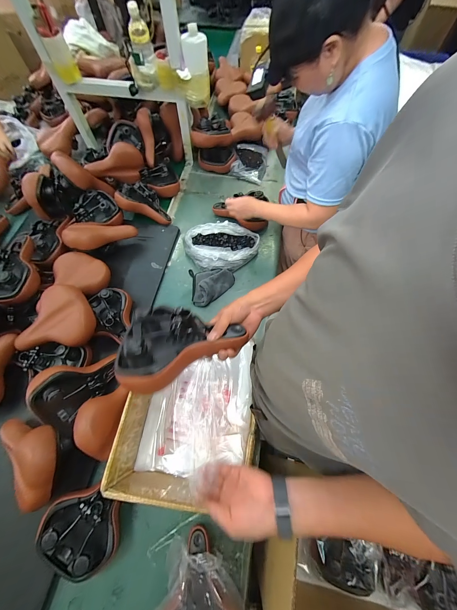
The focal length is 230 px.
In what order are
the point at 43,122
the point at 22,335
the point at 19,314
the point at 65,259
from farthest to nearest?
the point at 43,122 > the point at 65,259 > the point at 19,314 > the point at 22,335

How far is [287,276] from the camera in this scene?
0.49 meters

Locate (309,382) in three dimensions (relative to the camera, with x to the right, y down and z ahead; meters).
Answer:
(0.097, 0.092, 0.275)

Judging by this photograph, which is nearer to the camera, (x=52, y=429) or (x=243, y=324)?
(x=243, y=324)

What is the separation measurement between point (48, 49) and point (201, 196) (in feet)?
2.67

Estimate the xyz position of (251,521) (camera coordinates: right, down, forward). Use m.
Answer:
(0.034, 0.316, 0.336)

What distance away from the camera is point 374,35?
1.668 ft

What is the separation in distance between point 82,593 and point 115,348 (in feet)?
2.01

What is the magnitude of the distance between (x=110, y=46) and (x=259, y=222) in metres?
1.72

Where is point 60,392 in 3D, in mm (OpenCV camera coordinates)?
(-430, 225, 588)

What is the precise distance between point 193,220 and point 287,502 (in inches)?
39.76

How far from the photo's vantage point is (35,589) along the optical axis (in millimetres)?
577

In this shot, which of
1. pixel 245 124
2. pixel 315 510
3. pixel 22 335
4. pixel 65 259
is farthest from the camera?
pixel 245 124

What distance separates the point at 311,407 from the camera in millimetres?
274

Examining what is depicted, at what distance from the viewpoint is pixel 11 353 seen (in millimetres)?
698

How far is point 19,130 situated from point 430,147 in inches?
75.24

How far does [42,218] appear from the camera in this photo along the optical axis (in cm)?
97.4

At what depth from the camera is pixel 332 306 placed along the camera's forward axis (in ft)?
0.82

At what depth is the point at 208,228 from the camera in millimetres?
932

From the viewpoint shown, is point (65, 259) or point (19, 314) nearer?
point (19, 314)

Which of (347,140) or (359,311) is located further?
(347,140)

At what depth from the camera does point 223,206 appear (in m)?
1.03

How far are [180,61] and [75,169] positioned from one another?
1.958ft
